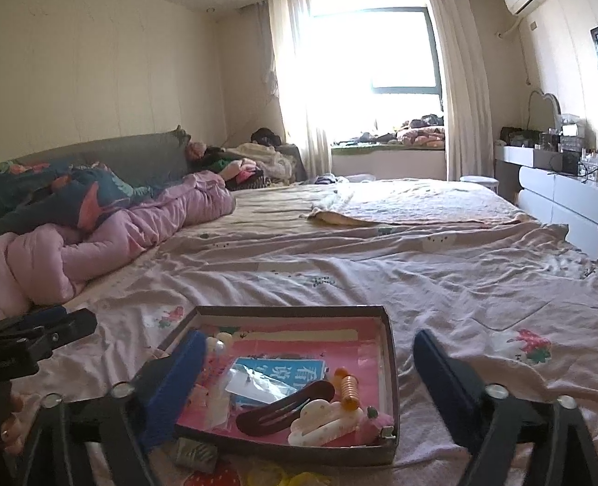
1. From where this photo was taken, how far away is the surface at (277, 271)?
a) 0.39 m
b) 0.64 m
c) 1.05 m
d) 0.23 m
b
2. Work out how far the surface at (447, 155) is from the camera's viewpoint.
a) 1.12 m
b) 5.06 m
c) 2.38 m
c
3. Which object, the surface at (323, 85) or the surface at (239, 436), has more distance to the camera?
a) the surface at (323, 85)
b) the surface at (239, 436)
a
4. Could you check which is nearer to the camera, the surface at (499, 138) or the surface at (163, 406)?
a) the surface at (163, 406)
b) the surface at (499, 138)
a
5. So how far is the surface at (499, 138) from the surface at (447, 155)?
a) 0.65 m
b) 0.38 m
a
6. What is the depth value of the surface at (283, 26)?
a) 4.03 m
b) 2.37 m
b
